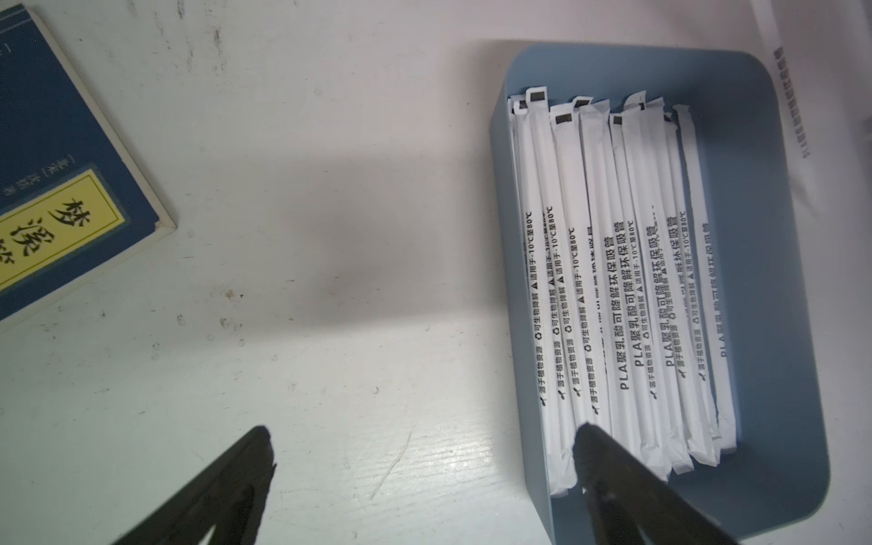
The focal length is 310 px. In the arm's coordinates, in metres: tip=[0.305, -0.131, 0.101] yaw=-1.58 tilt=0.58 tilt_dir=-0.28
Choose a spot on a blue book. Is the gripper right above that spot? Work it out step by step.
Blue book: pixel (83, 212)
Where the gripper would land: (405, 371)
Error right in the picture ≈ -0.166 m
Error up in the picture ≈ 0.081 m
Picture right, in the arm's axes = (cos(yaw), sin(yaw)) = (cos(-1.58), sin(-1.58)) = (-0.009, -1.000)
Picture up, in the arm's axes = (-sin(yaw), cos(yaw)) = (1.000, -0.009)
Move = error right × picture right + error up × picture up = -0.166 × (-0.009, -1.000) + 0.081 × (1.000, -0.009) = (0.082, 0.165) m
Target = tip + move = (0.305, -0.131) + (0.082, 0.165) = (0.387, 0.034) m
Distance to move = √(0.082² + 0.165²) = 0.184 m
Lined up (within 0.02 m)? 0.184 ≥ 0.02, so no
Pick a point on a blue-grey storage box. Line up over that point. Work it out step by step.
Blue-grey storage box: pixel (764, 489)
Where the gripper would land: (405, 371)
Error right in the picture ≈ 0.232 m
Error up in the picture ≈ -0.074 m
Picture right, in the arm's axes = (cos(yaw), sin(yaw)) = (cos(-1.58), sin(-1.58)) = (-0.009, -1.000)
Picture up, in the arm's axes = (-sin(yaw), cos(yaw)) = (1.000, -0.009)
Move = error right × picture right + error up × picture up = 0.232 × (-0.009, -1.000) + (-0.074) × (1.000, -0.009) = (-0.076, -0.231) m
Target = tip + move = (0.305, -0.131) + (-0.076, -0.231) = (0.229, -0.362) m
Distance to move = √((-0.076)² + (-0.231)²) = 0.243 m
Lined up already (within 0.02 m)? 0.243 ≥ 0.02, so no
